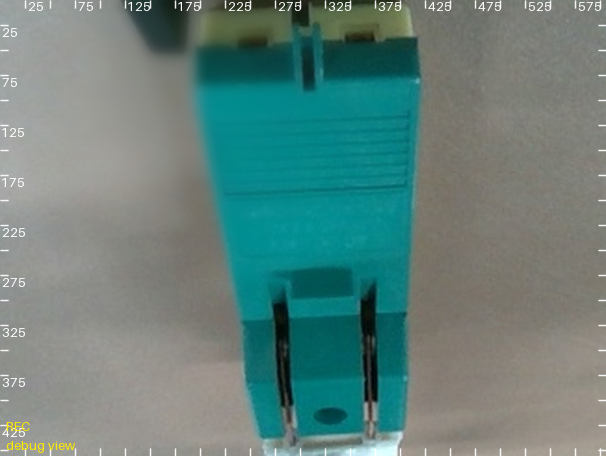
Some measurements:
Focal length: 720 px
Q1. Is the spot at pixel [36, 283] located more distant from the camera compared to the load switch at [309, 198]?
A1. Yes.

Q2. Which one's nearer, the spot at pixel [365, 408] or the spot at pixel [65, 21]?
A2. The spot at pixel [65, 21].

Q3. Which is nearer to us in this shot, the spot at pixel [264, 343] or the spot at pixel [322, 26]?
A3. The spot at pixel [322, 26].

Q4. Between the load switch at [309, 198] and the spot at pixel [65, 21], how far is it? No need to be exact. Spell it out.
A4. Six centimetres.

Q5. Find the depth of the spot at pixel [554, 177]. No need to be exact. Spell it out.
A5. Nineteen centimetres.

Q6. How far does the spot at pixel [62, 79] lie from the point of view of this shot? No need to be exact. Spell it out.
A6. Seventeen centimetres.

